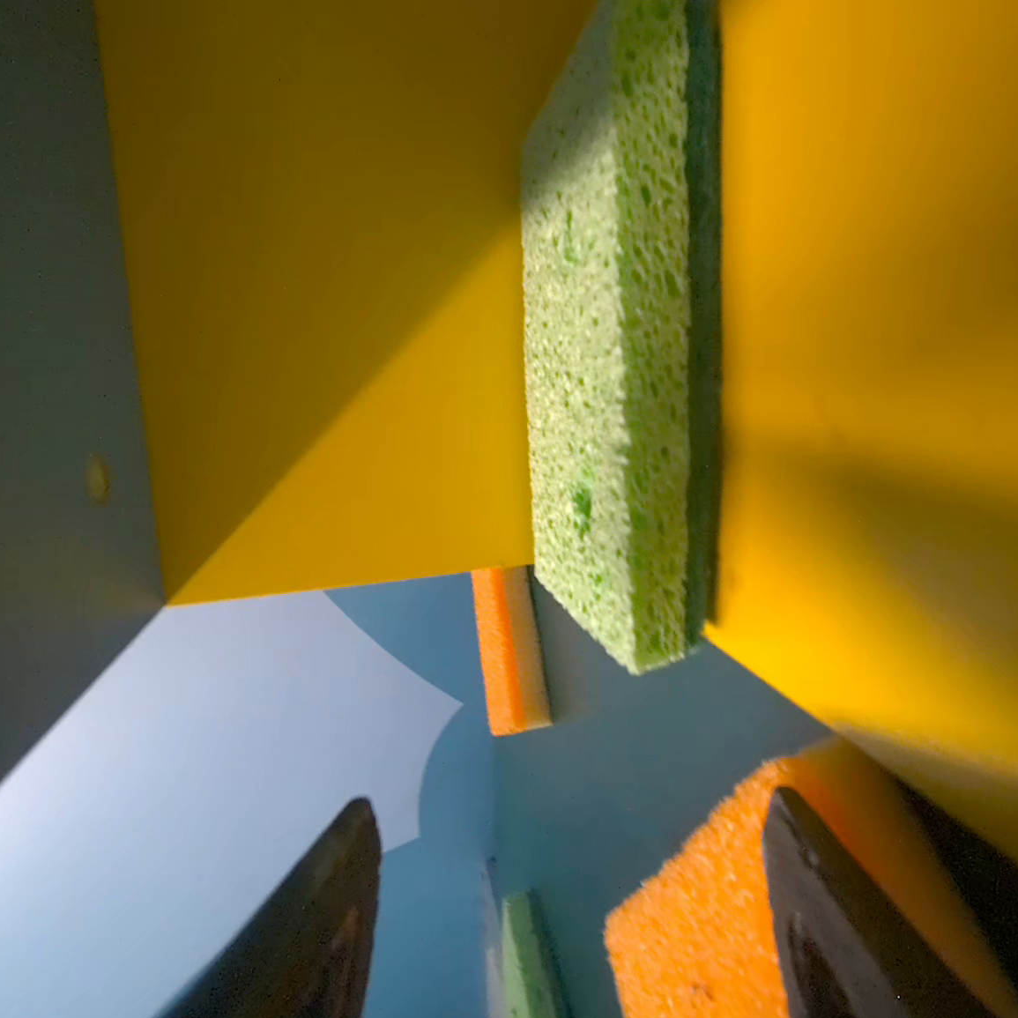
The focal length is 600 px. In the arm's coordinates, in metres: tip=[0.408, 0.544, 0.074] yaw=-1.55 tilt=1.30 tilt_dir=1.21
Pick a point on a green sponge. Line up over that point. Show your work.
Green sponge: pixel (622, 141)
Spot straight below the gripper: (750, 788)
Offset right in the image ~ -0.015 m
Offset up in the image ~ 0.105 m
Image right, in the arm's axes = (cos(yaw), sin(yaw)) = (cos(-1.55), sin(-1.55)) = (0.021, -1.000)
Image up, in the arm's axes = (-sin(yaw), cos(yaw)) = (1.000, 0.021)
Move = offset right * image right + offset up * image up = -0.015 * (0.021, -1.000) + 0.105 * (1.000, 0.021) = (0.105, 0.017) m
Target = tip + move = (0.408, 0.544) + (0.105, 0.017) = (0.513, 0.561) m
Distance to move = sqrt(0.105**2 + 0.017**2) = 0.106 m
Lined up already (within 0.02 m)? 0.106 >= 0.02, so no
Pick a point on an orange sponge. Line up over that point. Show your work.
Orange sponge: pixel (511, 655)
Spot straight below the gripper: (750, 788)
Offset right in the image ~ -0.211 m
Offset up in the image ~ -0.052 m (as if seen from straight overhead; perspective puts the point's pixel above the landing spot)
Image right, in the arm's axes = (cos(yaw), sin(yaw)) = (cos(-1.55), sin(-1.55)) = (0.021, -1.000)
Image up, in the arm's axes = (-sin(yaw), cos(yaw)) = (1.000, 0.021)
Move = offset right * image right + offset up * image up = -0.211 * (0.021, -1.000) + (-0.052) * (1.000, 0.021) = (-0.056, 0.210) m
Target = tip + move = (0.408, 0.544) + (-0.056, 0.210) = (0.352, 0.754) m
Distance to move = sqrt((-0.056)**2 + 0.210**2) = 0.217 m
Lined up already (within 0.02 m)? 0.217 >= 0.02, so no
